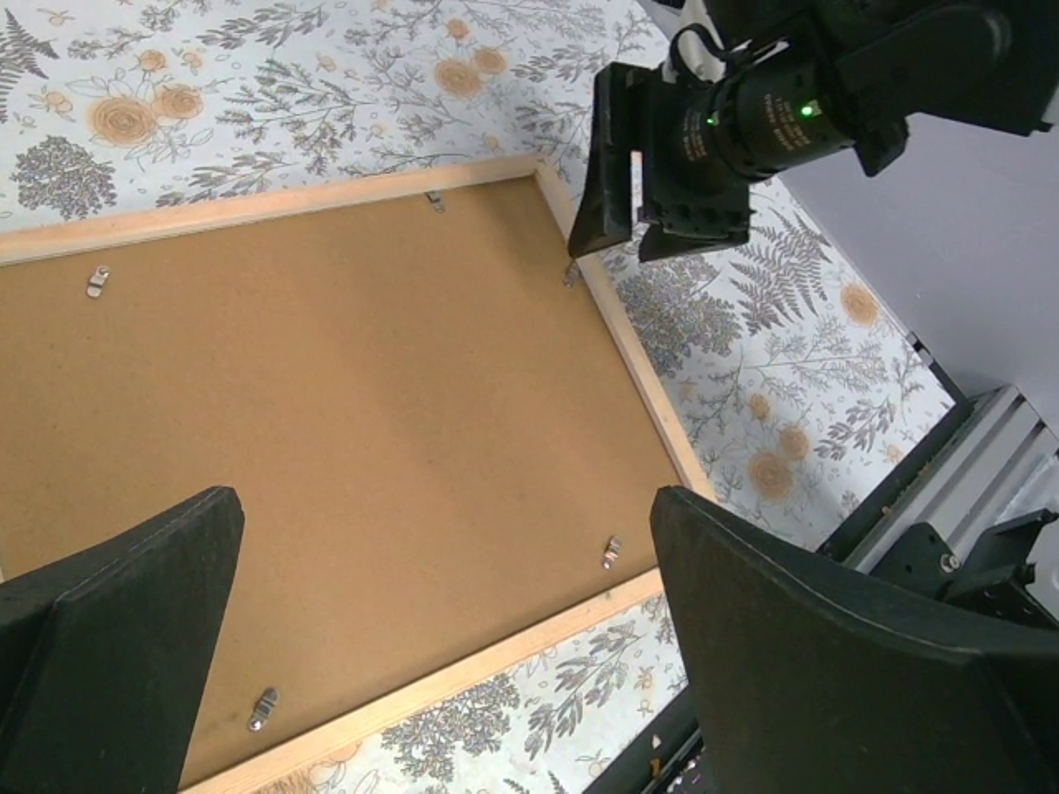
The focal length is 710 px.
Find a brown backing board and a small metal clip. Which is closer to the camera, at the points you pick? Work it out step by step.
Brown backing board: at (346, 359), depth ≈ 46.1 cm
Small metal clip: at (268, 698), depth ≈ 37.7 cm
Compare the depths: 37.7 < 46.1
Closer to the camera: small metal clip
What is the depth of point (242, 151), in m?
0.495
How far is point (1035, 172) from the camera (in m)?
0.581
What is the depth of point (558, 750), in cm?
42.3
